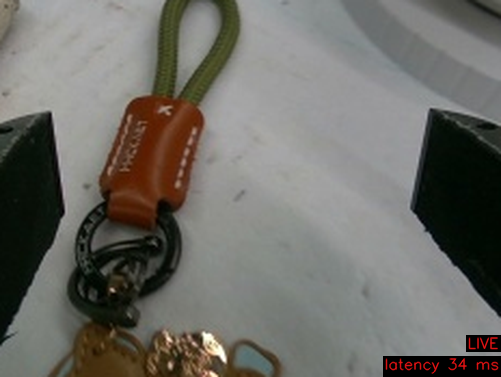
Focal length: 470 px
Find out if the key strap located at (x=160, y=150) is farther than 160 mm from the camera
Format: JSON {"value": false}
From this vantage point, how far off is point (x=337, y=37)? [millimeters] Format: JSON {"value_mm": 175}
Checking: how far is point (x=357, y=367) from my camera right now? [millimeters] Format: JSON {"value_mm": 117}
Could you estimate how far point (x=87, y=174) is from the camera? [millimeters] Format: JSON {"value_mm": 136}
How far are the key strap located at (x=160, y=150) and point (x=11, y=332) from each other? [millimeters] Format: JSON {"value_mm": 59}
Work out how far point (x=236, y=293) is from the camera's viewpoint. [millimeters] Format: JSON {"value_mm": 123}
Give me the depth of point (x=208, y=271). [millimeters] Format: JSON {"value_mm": 125}
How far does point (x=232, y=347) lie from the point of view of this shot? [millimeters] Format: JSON {"value_mm": 114}
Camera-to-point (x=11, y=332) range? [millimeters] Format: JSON {"value_mm": 111}
